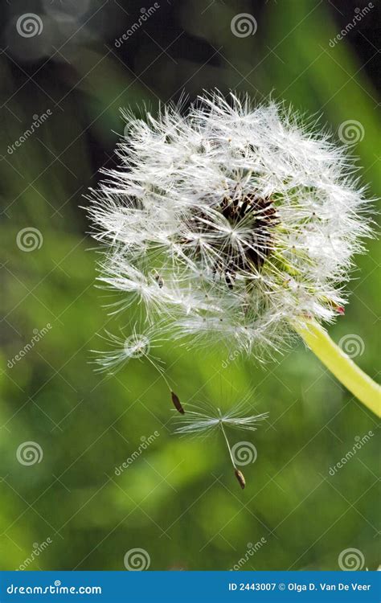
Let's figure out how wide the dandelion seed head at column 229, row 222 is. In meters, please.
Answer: approximately 0.036 meters
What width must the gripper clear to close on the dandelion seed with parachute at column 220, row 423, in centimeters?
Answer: approximately 1.2 centimeters
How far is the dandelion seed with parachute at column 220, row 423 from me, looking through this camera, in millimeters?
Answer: approximately 186 millimeters
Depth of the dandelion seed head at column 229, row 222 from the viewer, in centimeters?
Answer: approximately 14.5 centimeters
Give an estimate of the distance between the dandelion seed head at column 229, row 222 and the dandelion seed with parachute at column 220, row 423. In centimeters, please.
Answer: approximately 5.1 centimeters
